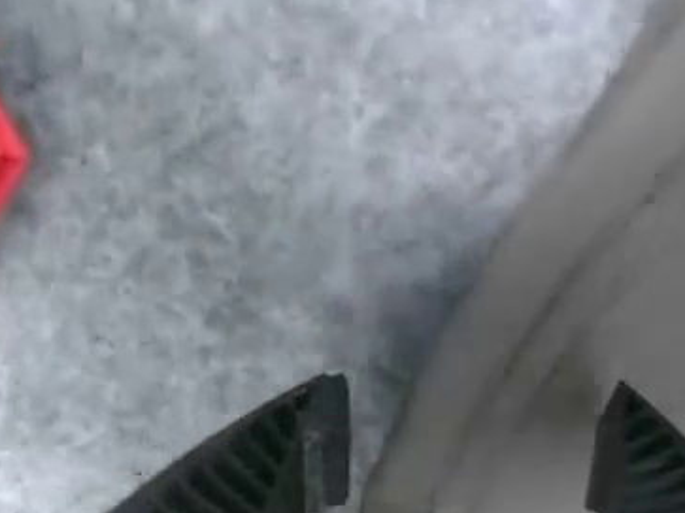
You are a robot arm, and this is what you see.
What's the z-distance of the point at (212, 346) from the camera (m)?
roughly 0.133 metres
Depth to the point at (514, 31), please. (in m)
roughly 0.110 metres
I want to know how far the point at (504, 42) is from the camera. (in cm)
roughly 11.0 centimetres
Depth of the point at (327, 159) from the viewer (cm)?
roughly 12.0 centimetres
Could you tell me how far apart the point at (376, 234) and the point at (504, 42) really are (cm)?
roughly 3.3 centimetres
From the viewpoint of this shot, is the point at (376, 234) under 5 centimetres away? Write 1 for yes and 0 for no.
0
